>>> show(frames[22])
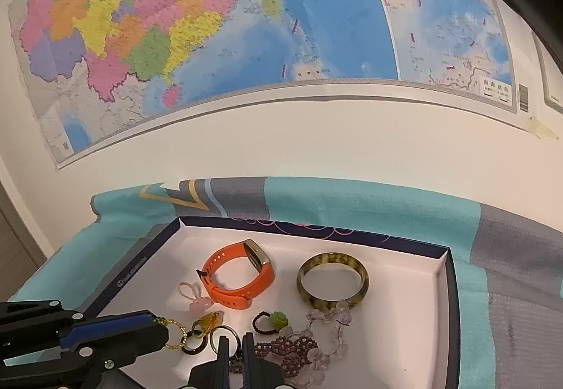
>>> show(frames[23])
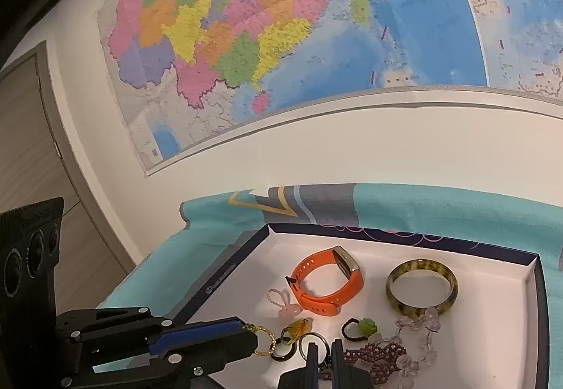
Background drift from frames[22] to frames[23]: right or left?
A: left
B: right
B

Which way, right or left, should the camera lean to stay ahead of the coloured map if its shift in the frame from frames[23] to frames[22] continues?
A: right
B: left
B

